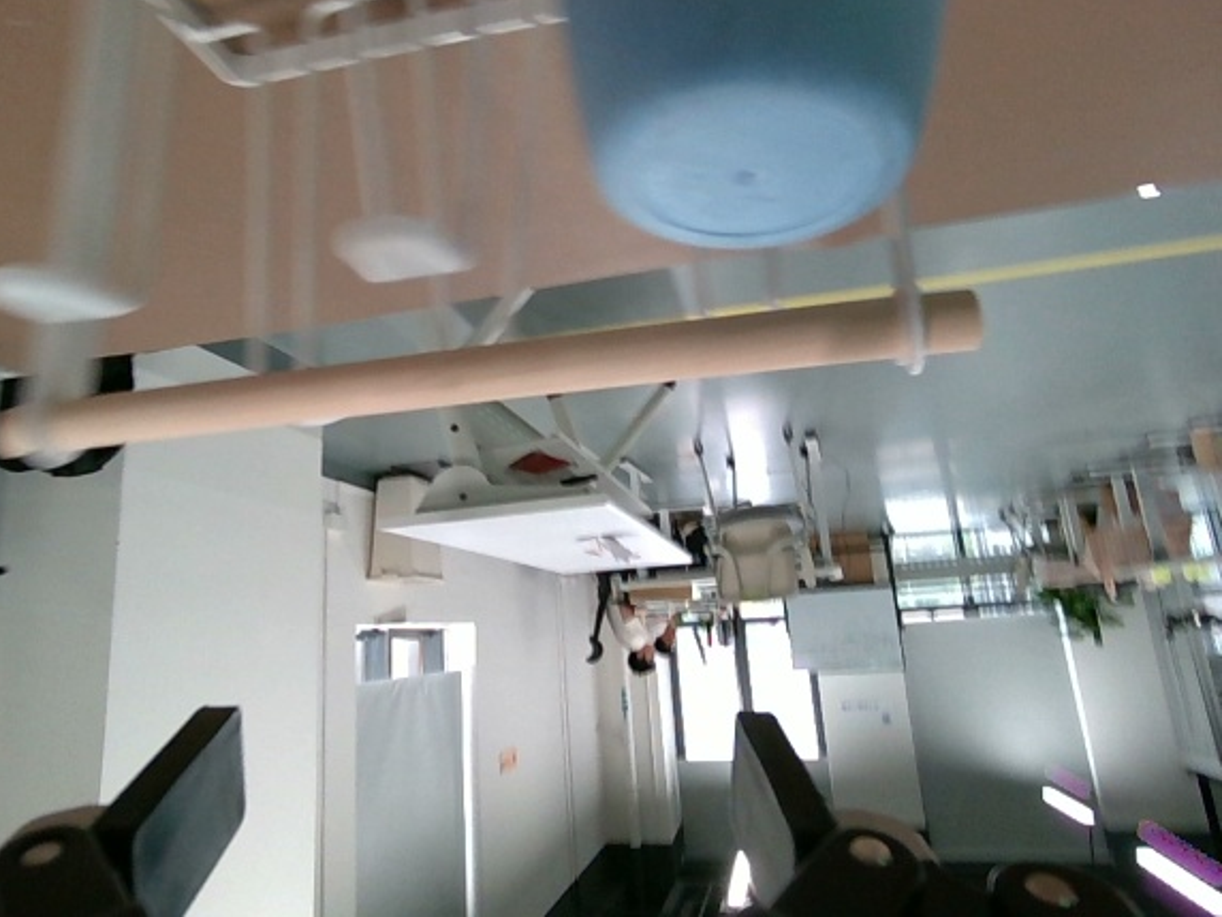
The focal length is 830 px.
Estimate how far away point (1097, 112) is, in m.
0.398
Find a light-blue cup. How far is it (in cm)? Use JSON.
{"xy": [759, 28], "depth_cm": 14.2}
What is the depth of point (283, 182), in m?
0.424
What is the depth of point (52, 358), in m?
0.221
